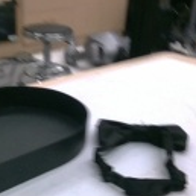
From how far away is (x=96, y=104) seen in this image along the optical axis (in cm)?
46.0

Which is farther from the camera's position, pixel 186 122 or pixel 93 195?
pixel 186 122

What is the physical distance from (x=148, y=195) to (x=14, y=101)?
0.220 m

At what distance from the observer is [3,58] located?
287.5 cm

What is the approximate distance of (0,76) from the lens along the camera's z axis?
2439mm

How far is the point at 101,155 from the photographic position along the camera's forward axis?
1.014 feet

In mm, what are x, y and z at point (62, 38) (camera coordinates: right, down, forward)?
(-217, -354, 2023)

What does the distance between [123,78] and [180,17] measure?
3.374 metres

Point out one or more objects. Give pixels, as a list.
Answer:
- bow tie (139,155)

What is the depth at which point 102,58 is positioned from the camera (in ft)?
8.264

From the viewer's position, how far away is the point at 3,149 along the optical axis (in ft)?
1.089

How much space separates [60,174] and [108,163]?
0.171ft

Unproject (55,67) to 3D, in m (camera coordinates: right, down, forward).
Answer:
(-0.303, -0.209, 2.315)

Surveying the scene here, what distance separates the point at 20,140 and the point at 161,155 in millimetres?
150

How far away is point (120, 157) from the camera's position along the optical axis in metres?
0.337

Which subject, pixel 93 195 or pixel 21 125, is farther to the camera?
pixel 21 125

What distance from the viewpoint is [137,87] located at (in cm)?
53.4
